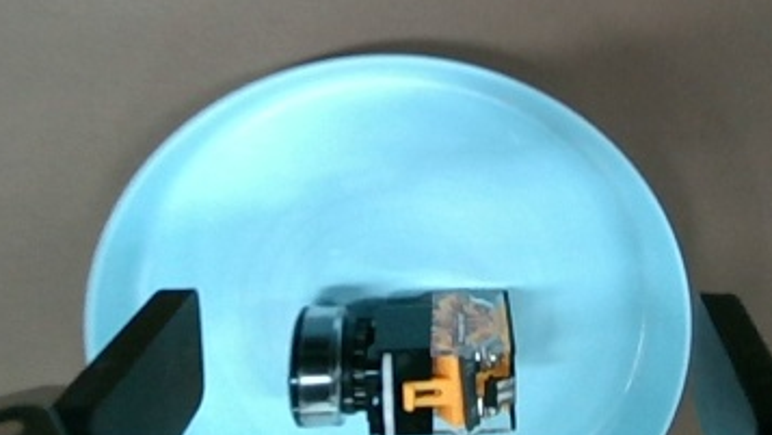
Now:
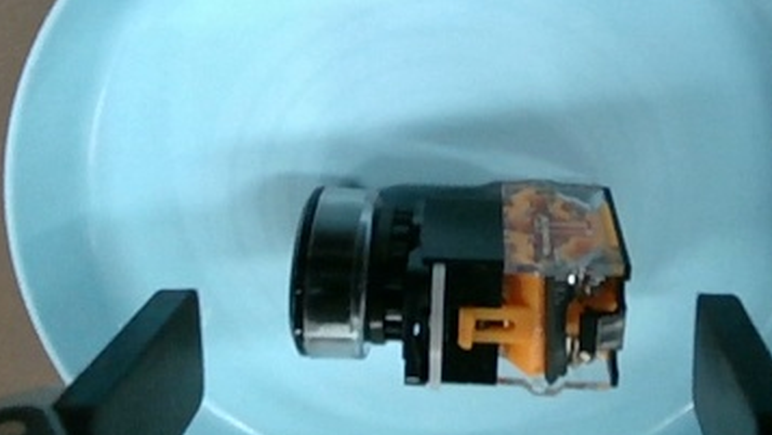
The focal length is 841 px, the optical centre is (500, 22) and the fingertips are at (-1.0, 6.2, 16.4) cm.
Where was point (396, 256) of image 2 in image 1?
[359, 351]
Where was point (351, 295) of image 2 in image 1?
[330, 380]
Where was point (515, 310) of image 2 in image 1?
[441, 381]
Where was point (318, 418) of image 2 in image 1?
out of view
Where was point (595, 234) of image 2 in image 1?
[494, 325]
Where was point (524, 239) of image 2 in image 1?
[445, 332]
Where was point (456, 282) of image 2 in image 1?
[399, 365]
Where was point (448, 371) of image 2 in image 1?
[399, 428]
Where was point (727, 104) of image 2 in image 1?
[589, 242]
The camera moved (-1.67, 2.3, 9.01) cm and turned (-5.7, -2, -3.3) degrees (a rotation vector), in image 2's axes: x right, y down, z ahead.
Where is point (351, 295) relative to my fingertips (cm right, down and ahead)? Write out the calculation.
In image 1: (330, 380)
Lens distortion: small, but the shift is too small to rely on once the turn is undone
Depth by eye ~ 16.5 cm
Right of the camera = (x - centre x) * depth / focal length = (351 - 500) * 16.5 / 841 = -2.9 cm
Down from the camera = (y - centre y) * depth / focal length = (295 - 22) * 16.5 / 841 = 5.4 cm
Offset = (right, down, depth) - fingertips = (-2.9, 5.4, 16.5) - (-1.0, 6.2, 16.4) = (-1.9, -0.8, 0.1) cm
Between the fingers? yes
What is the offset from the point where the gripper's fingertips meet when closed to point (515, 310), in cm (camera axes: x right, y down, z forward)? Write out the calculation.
In image 1: (441, 381)
Lens distortion: small
With the camera's turn undone = (441, 381) rotated by (5.7, 2, 3.3) degrees = (455, 282)
Disparity in x = 455 - 515 = -60 px
Pixels from centre = 455 - 500 = -45 px
Depth = (focal length * move right - pixels from centre * move ahead) / disparity = (841 * (-1.67) - (-45) * 9.01) / (-60) = (-1404.47 - (-405.45)) / (-60) = -999.02 / (-60) = 16.7 cm
Right of the camera = (x - centre x) * depth / focal length = (515 - 500) * 16.7 / 841 = 0.3 cm
Down from the camera = (y - centre y) * depth / focal length = (310 - 22) * 16.7 / 841 = 5.7 cm
Offset = (right, down, depth) - fingertips = (0.3, 5.7, 16.7) - (-1.0, 6.2, 16.4) = (1.3, -0.5, 0.3) cm
Between the fingers? yes
